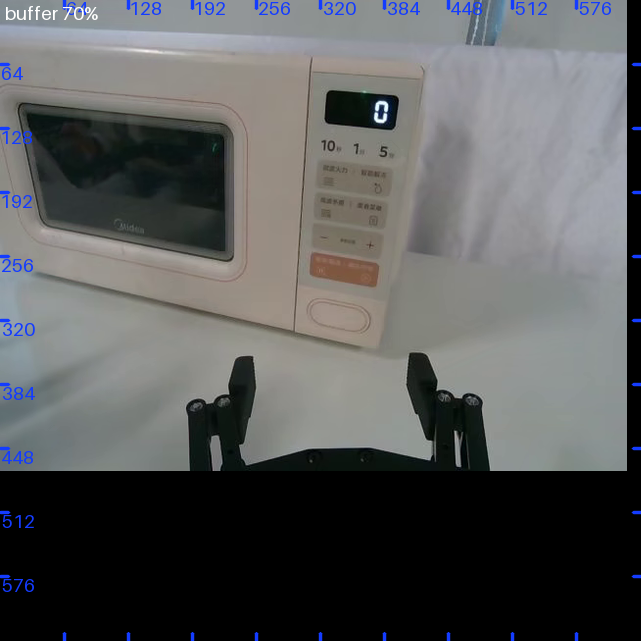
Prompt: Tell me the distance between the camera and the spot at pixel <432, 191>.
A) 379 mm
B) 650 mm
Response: B

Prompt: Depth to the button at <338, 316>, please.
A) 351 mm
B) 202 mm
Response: A

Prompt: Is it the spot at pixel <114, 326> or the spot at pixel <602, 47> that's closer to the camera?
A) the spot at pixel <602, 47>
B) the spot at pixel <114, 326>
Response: B

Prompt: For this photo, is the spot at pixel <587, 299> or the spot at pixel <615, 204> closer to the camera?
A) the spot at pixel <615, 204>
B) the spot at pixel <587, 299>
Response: B

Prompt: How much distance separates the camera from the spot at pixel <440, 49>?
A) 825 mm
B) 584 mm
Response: B

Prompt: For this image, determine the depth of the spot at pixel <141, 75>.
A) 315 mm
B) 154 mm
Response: A

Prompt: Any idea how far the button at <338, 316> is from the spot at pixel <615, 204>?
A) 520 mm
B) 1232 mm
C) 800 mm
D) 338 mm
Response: A

